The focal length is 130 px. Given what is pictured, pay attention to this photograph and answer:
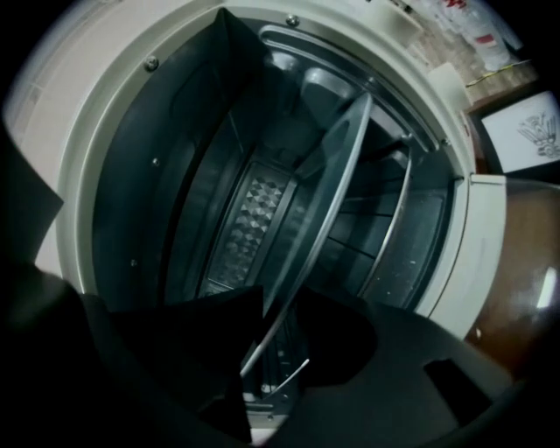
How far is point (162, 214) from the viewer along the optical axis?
0.072 metres

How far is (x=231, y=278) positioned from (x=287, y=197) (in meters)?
0.224

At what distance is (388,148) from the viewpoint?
8.6 cm

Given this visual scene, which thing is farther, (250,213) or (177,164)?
(250,213)

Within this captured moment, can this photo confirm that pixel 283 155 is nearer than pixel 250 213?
Yes

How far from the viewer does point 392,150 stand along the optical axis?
0.086 m

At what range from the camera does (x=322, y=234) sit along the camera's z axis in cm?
7.3

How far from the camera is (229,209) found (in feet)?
0.839

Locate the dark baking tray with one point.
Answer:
[324,202]

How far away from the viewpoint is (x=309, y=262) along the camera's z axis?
0.229 ft

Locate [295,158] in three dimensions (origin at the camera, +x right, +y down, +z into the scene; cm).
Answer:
(2.5, -9.9, 19.6)

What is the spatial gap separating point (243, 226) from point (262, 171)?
0.396 feet

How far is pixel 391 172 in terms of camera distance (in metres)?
0.113

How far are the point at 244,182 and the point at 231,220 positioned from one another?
0.081m

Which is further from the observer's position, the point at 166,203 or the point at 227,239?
the point at 227,239

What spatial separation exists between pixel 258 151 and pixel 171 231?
0.189 m

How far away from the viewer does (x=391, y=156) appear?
3.61 inches

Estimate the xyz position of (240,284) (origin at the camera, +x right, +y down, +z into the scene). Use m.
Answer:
(-0.093, 0.151, 0.288)
